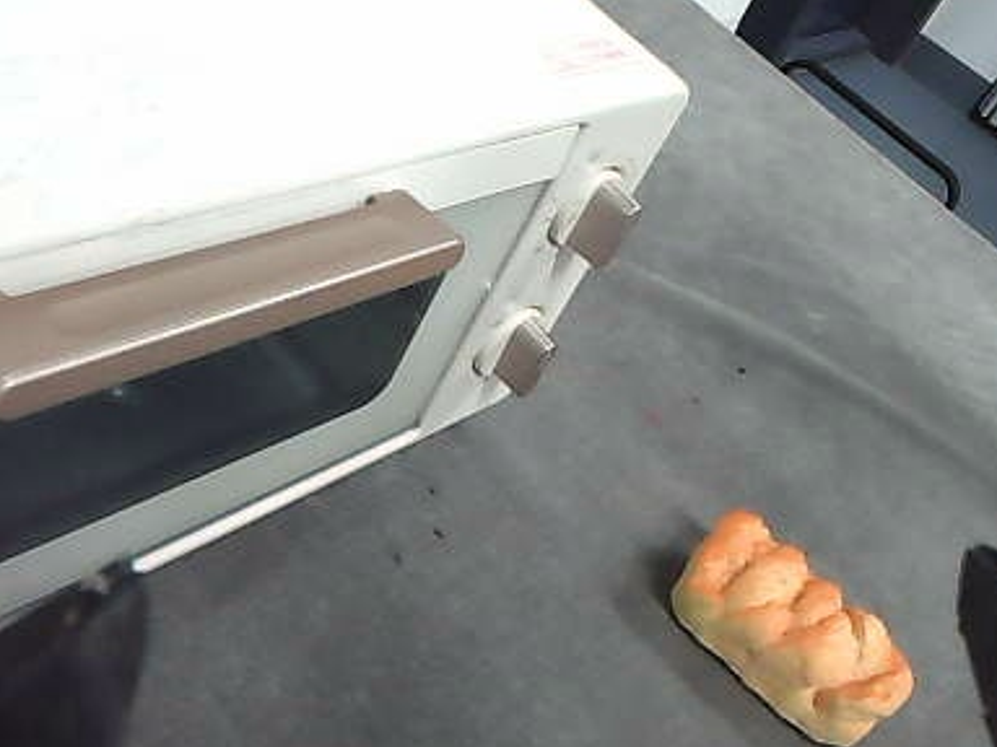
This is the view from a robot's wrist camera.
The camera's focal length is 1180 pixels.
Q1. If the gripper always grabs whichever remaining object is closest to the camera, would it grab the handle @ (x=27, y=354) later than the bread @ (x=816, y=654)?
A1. no

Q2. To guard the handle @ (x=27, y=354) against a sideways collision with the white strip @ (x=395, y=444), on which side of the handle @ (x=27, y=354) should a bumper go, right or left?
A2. right

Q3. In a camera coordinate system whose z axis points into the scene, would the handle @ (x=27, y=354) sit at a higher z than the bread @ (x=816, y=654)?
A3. no

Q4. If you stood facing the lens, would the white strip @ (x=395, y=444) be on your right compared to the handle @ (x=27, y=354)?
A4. no

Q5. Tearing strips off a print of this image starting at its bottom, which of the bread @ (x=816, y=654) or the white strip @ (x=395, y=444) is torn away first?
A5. the bread

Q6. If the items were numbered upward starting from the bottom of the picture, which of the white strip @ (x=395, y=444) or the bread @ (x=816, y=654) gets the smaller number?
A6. the bread

